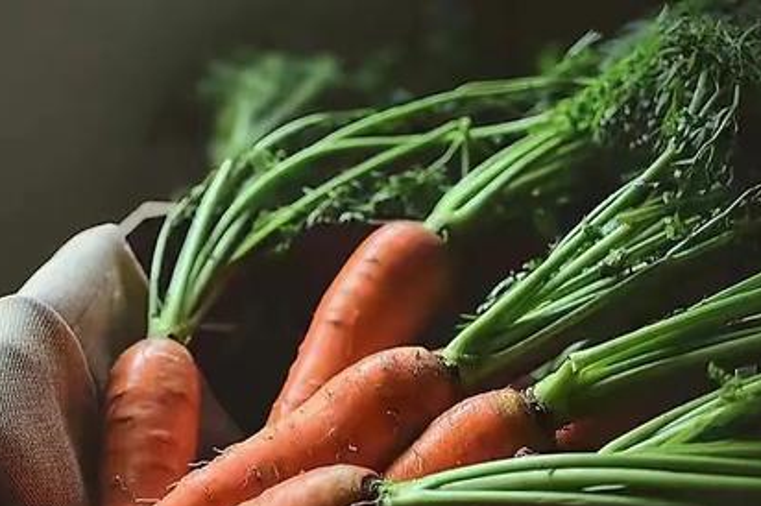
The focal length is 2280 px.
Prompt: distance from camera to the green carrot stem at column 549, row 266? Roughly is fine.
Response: 908 millimeters

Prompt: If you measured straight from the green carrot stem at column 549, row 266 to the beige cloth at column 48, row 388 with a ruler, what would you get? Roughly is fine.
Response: 205 millimeters

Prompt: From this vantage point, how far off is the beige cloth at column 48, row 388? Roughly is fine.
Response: 905 millimeters

